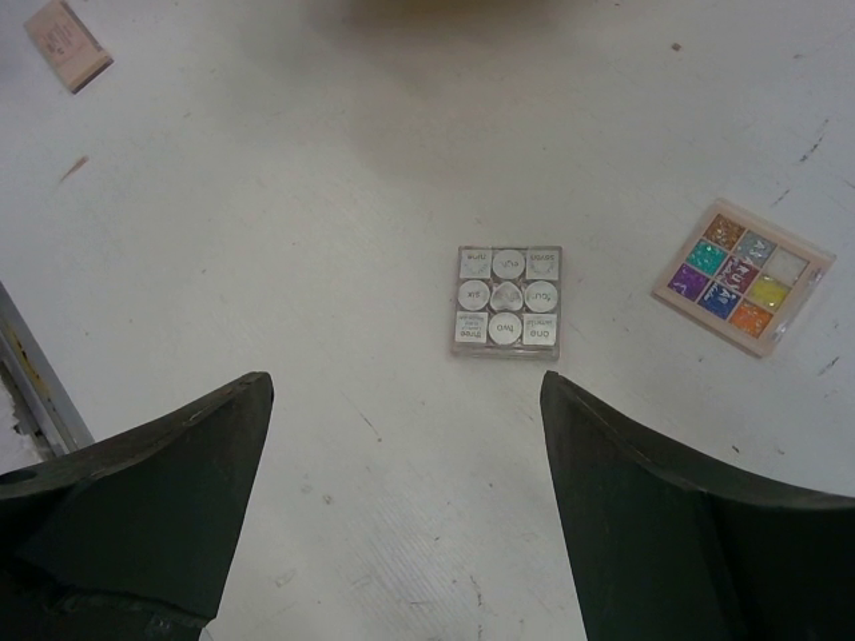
**Question:** Let me know the depth of the silver square palette near (508,301). Use cm.
**Answer:** Roughly 31.9 cm.

**Question:** does the multicoloured square palette near (742,277) fall within 11 cm of gripper tips
(Y/N)
**Answer:** N.

**Question:** Is the gripper currently to the right of the silver square palette near (508,301), so that it must move left? (Y/N)
**Answer:** N.

